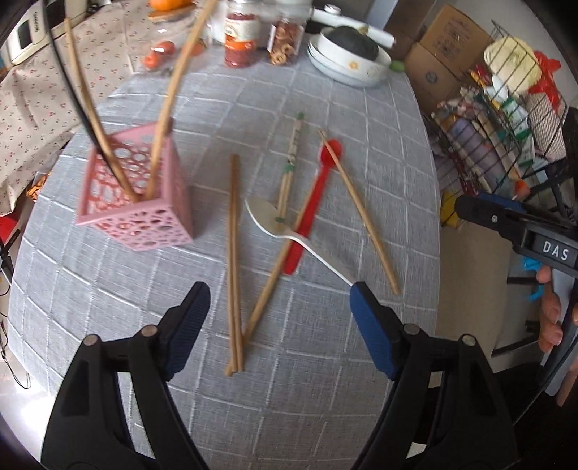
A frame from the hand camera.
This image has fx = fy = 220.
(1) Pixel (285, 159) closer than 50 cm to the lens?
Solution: yes
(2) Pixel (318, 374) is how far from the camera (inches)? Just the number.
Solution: 7.5
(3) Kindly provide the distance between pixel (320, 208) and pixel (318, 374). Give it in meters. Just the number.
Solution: 0.185
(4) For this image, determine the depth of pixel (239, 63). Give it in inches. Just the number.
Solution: 12.2
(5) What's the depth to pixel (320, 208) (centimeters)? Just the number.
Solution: 25.2
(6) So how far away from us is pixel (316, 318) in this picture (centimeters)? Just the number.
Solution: 21.0
